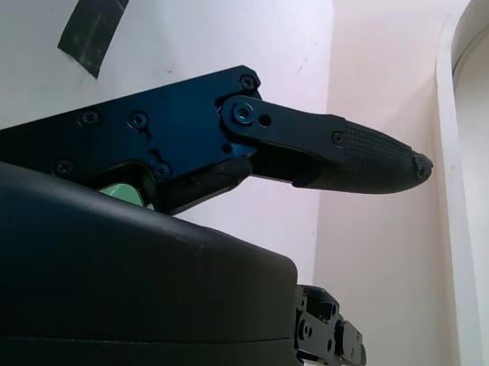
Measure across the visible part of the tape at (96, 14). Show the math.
Real span ≈ 2.9 cm
Edges: (76, 5), (118, 23)
Apparent span = √((118 − 76)² + (23 − 5)²) = 46 px
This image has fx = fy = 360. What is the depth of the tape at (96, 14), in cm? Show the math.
Depth = focal length × real span ÷ apparent span = 360 × 2.9 ÷ 46 = 22.7 cm
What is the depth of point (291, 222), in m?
0.572
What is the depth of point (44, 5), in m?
0.192
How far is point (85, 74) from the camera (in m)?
0.215
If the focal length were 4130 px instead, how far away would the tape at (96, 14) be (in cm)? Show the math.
Depth = focal length × real span ÷ apparent span = 4130 × 2.9 ÷ 46 = 260.4 cm
